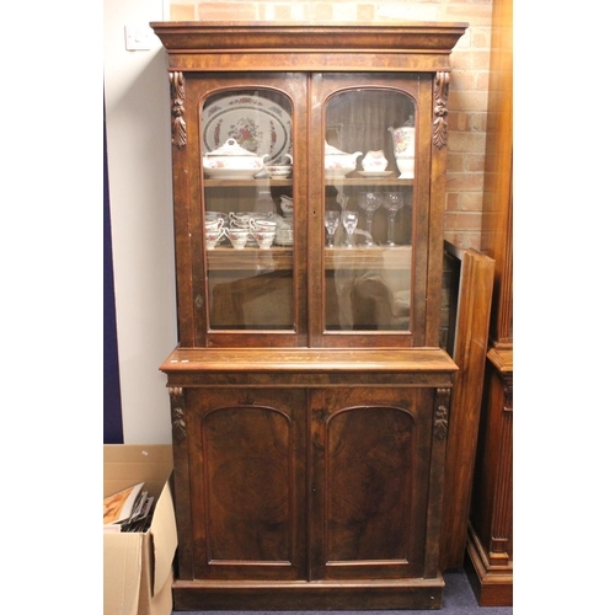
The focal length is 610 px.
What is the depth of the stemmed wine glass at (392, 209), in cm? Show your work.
Opposite edges: (393, 191), (393, 246)
Real span ≈ 17.8 cm
Span in pixels = 246 - 191 = 55 px
Depth = focal length * real span / span in pixels = 610 * 17.8 / 55 = 197.4 cm
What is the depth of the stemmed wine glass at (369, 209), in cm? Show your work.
Opposite edges: (369, 191), (369, 246)
Real span ≈ 18.0 cm
Span in pixels = 246 - 191 = 55 px
Depth = focal length * real span / span in pixels = 610 * 18.0 / 55 = 199.6 cm
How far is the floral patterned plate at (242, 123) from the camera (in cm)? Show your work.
Opposite edges: (200, 127), (292, 127)
Real span ≈ 28.5 cm
Span in pixels = 292 - 200 = 92 px
Depth = focal length * real span / span in pixels = 610 * 28.5 / 92 = 189.0 cm
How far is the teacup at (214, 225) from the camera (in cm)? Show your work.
Opposite edges: (204, 225), (224, 222)
Real span ≈ 6.5 cm
Span in pixels = sqrt((224 - 204)^2 + (225 - 222)^2) = 20 px
Depth = focal length * real span / span in pixels = 610 * 6.5 / 20 = 198.2 cm
